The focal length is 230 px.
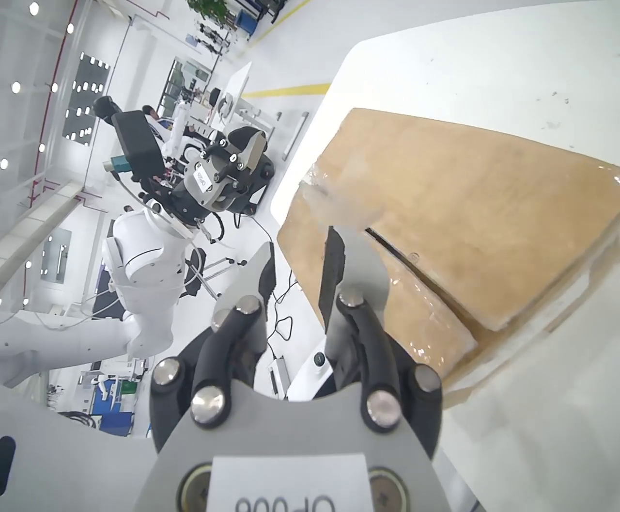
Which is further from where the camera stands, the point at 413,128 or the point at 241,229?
the point at 241,229

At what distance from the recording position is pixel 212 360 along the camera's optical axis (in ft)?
0.221

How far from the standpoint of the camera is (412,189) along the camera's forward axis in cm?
20.8

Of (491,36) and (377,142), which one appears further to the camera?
(491,36)

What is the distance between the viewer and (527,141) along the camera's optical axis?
144 mm

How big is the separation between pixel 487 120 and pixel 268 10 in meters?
5.701

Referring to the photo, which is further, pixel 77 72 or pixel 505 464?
pixel 77 72

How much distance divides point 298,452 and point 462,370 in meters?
0.153

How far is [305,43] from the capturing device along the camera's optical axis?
2.676m

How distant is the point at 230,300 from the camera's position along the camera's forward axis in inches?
3.58

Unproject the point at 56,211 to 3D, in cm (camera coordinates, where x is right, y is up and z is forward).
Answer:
(-581.6, 81.5, 525.2)

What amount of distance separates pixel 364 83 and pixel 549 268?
632mm

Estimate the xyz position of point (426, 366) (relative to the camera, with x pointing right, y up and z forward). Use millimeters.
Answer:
(39, -37, 68)

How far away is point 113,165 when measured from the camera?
0.221 meters

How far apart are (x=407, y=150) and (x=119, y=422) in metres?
5.936

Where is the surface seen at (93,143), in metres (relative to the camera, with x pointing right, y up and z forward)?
(-5.235, 2.592, 5.633)

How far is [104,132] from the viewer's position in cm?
560.6

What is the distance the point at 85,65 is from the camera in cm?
494.7

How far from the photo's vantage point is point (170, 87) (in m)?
5.515

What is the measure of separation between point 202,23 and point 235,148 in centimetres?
709.9

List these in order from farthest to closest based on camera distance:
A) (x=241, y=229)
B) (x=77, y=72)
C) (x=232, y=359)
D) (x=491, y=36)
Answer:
(x=77, y=72), (x=241, y=229), (x=491, y=36), (x=232, y=359)

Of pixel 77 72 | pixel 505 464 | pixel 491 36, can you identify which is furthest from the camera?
pixel 77 72

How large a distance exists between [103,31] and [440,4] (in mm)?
7411
